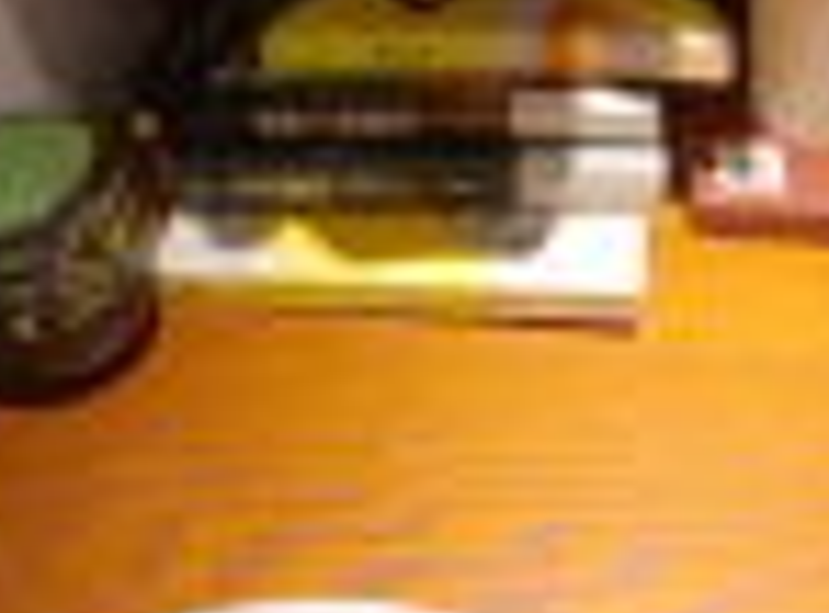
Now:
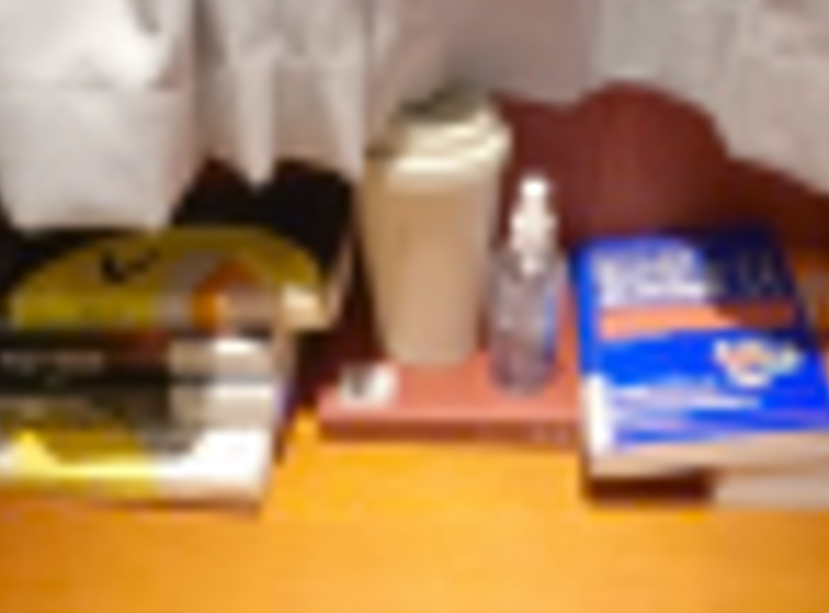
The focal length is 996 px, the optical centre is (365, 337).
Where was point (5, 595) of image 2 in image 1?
[285, 459]
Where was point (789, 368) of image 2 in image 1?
out of view
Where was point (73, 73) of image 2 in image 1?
out of view
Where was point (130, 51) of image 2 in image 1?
out of view
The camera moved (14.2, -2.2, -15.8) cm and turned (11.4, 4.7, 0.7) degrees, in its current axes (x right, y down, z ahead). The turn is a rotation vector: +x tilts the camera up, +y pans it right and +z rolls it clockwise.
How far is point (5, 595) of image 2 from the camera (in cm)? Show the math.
In image 1: (285, 459)
Lens distortion: too large to triangulate
Estimated depth ~ 52.4 cm
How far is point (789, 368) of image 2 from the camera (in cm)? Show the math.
In image 1: out of view, so can't triangulate
Estimated depth ~ 54.7 cm
